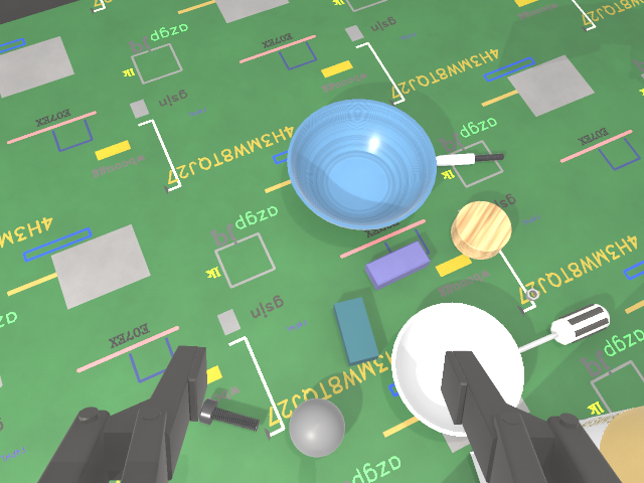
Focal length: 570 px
The bottle near column 620, row 441 is at a depth of 12.9 inches.
The screwdriver near column 575, row 326 appears at a camera distance of 18.5 inches.
The distance from the camera to the bolt near column 225, row 417 comes out to 17.4 inches.
Of pixel column 430, row 286 and the ball near column 317, row 428, the camera is farther from pixel column 430, row 286.
Along the camera's viewing axis, the bowl near column 428, row 358 is 18.6 inches out.
From the lens, the block near column 355, row 331 is about 18.4 inches away.
Pixel column 316, row 39 lies at roughly 23.9 inches from the camera.
Looking through the camera, pixel column 286, row 361 is about 18.6 inches away.
